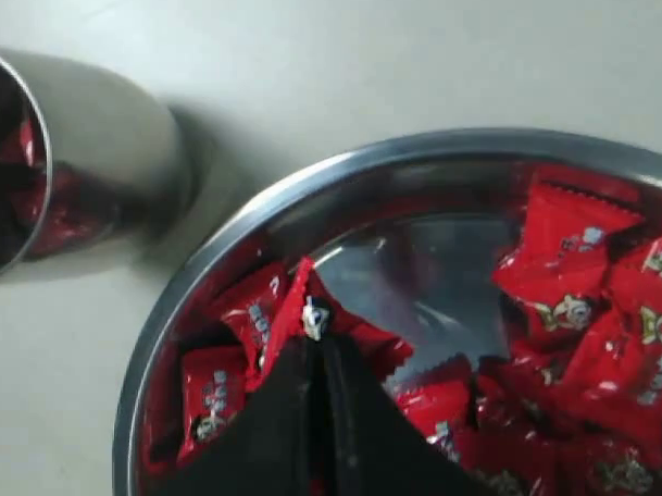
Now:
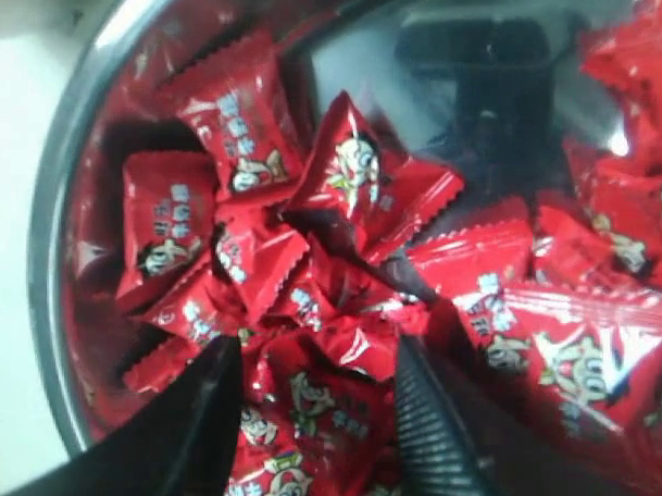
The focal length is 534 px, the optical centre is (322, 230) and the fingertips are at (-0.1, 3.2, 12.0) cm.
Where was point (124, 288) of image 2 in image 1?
[182, 453]
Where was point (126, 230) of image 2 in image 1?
[184, 407]
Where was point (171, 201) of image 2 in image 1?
[213, 383]
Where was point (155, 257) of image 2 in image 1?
[203, 426]
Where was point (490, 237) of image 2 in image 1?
[440, 394]
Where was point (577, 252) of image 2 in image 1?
[502, 409]
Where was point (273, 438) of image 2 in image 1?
out of view
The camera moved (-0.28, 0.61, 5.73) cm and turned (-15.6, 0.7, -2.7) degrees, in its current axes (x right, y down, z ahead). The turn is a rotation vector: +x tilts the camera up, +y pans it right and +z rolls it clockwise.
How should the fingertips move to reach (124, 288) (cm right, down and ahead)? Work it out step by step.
In image 1: (182, 453)
Lens distortion: small
With the camera's turn undone = (182, 453) rotated by (15.6, -0.7, 2.7) degrees = (178, 290)
Parallax in x = 178 − 124 = 54 px
Pixels from centre = 178 − 322 = -144 px
Depth = (focal length × move right − pixels from centre × move ahead) ÷ parallax = (534 × (-0.28) − (-144) × 5.73) ÷ 54 = (-149.52 − (-825.12)) ÷ 54 = 675.6 ÷ 54 = 12.5 cm
Right of the camera = (x − centre x) × depth ÷ focal length = (124 − 322) × 12.5 ÷ 534 = -4.6 cm
Down from the camera = (y − centre y) × depth ÷ focal length = (288 − 230) × 12.5 ÷ 534 = 1.4 cm
From the fingertips = (right, down, depth) − fingertips = (-4.6, 1.4, 12.5) − (-0.1, 3.2, 12.0) = (-4.5, -1.8, 0.5) cm
Would closing now pinch that exact spot? maybe
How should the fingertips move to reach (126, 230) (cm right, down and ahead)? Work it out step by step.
In image 1: (184, 407)
Lens distortion: small
With the camera's turn undone = (184, 407) rotated by (15.6, -0.7, 2.7) degrees = (179, 249)
Parallax in x = 179 − 126 = 53 px
Pixels from centre = 179 − 322 = -143 px
Depth = (focal length × move right − pixels from centre × move ahead) ÷ parallax = (534 × (-0.28) − (-143) × 5.73) ÷ 53 = (-149.52 − (-819.39)) ÷ 53 = 669.87 ÷ 53 = 12.6 cm
Right of the camera = (x − centre x) × depth ÷ focal length = (126 − 322) × 12.6 ÷ 534 = -4.6 cm
Down from the camera = (y − centre y) × depth ÷ focal length = (230 − 230) × 12.6 ÷ 534 = 0.0 cm
From the fingertips = (right, down, depth) − fingertips = (-4.6, 0.0, 12.6) − (-0.1, 3.2, 12.0) = (-4.5, -3.2, 0.6) cm
Would closing now pinch that exact spot? no
